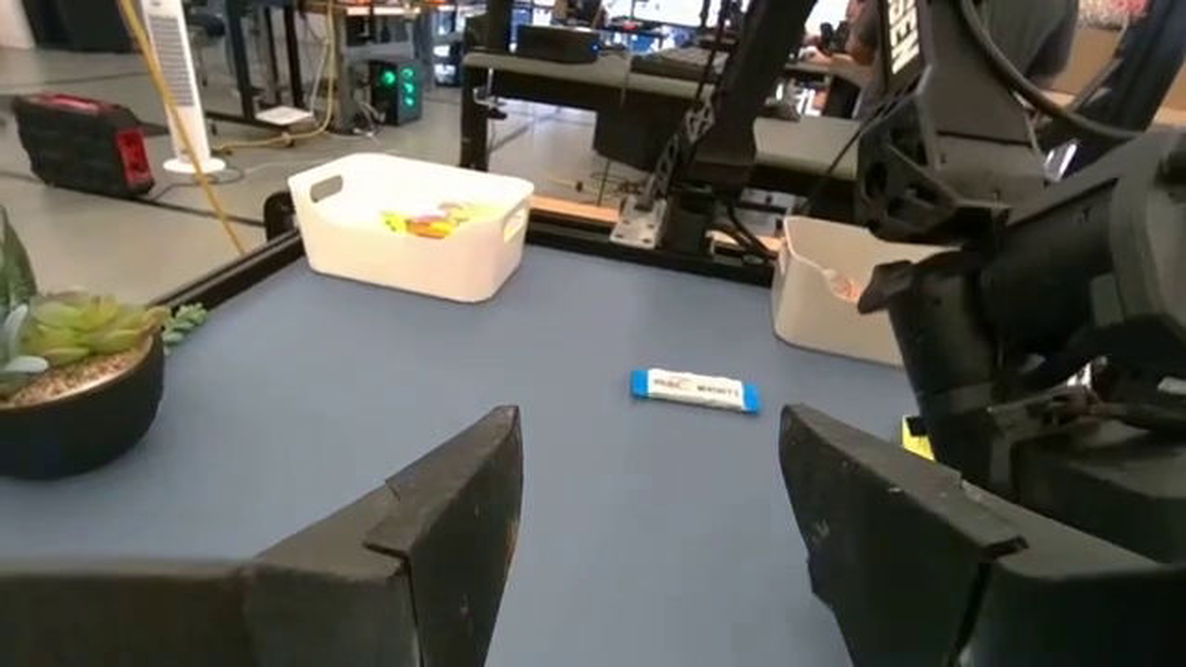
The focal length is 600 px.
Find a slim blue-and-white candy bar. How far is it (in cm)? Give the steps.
Location: (669, 386)
Endpoints: (630, 380), (759, 398)
Size in pixels = √((759 - 630)² + (398 - 380)²) = 130 px
True size ≈ 9.6 cm
Depth = focal length · true size / size in pixels = 600 · 9.6 / 130 = 44.3 cm
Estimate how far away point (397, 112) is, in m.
4.45
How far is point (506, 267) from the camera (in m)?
0.56
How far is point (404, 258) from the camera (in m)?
0.52
